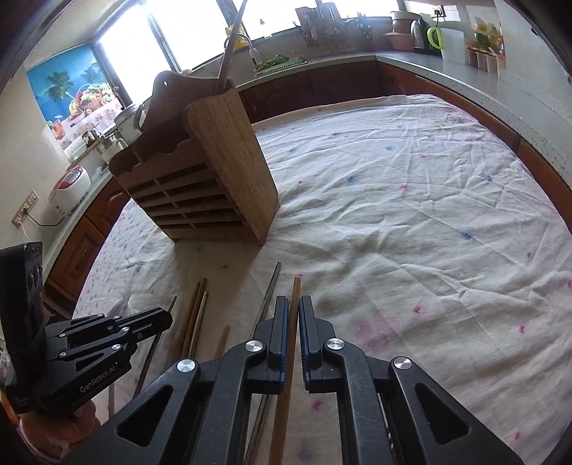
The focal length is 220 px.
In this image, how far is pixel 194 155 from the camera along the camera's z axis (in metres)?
0.136

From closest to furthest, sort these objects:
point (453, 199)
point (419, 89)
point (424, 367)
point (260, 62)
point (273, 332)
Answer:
point (273, 332)
point (424, 367)
point (453, 199)
point (419, 89)
point (260, 62)

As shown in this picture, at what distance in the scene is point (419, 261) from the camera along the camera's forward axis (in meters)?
0.147

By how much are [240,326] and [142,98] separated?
2.501 meters

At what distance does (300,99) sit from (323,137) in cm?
89.3

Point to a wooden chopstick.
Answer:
[295,297]

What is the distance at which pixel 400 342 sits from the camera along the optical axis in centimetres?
11.9

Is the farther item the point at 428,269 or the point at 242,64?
the point at 242,64

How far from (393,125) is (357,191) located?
0.178m

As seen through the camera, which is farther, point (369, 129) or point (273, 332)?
point (369, 129)

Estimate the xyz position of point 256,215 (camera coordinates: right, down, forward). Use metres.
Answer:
(-0.031, -0.027, 0.197)

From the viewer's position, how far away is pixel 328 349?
0.069 m

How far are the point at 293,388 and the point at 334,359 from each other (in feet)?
0.254

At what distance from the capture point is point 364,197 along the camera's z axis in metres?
0.205

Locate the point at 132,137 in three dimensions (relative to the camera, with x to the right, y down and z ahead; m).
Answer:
(-1.254, -0.860, 1.257)

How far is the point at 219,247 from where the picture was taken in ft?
0.739

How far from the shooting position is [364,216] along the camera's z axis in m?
0.191

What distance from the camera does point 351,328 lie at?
0.136 m
